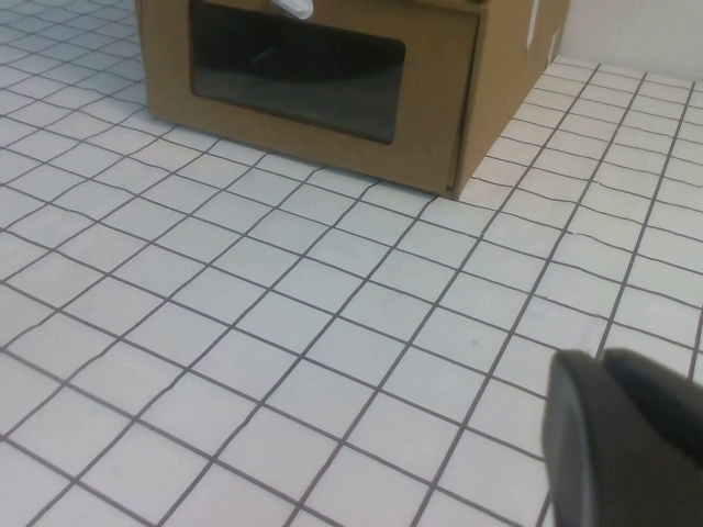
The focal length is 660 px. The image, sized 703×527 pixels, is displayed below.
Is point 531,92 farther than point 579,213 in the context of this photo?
Yes

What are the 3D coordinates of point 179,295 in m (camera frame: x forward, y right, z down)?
(0.408, -0.100, 0.015)

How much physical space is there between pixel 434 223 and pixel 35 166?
0.32 m

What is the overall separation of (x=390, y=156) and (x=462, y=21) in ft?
0.36

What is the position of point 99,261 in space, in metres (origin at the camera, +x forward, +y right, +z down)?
(0.433, -0.158, -0.006)

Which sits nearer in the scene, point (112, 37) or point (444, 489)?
point (444, 489)

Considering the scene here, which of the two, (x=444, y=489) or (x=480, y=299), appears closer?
(x=444, y=489)

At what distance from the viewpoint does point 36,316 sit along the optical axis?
39.1 centimetres

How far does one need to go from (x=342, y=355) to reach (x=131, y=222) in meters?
0.20

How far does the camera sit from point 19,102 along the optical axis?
618 mm

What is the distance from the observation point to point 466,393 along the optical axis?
0.35m

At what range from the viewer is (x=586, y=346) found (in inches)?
14.96

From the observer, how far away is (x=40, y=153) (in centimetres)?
54.5

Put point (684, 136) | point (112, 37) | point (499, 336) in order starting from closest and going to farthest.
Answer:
point (499, 336) → point (684, 136) → point (112, 37)

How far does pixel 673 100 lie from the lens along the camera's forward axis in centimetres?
64.8

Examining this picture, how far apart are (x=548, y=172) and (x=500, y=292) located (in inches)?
6.42

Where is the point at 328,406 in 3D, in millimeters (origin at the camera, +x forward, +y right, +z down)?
(341, -7, 70)

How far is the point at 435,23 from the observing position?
432mm

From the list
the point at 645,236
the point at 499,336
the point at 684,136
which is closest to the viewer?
the point at 499,336

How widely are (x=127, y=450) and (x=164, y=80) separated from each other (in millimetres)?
347

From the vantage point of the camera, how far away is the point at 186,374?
1.172 feet

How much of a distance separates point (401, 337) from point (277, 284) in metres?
0.09

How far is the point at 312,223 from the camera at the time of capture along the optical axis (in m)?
0.47
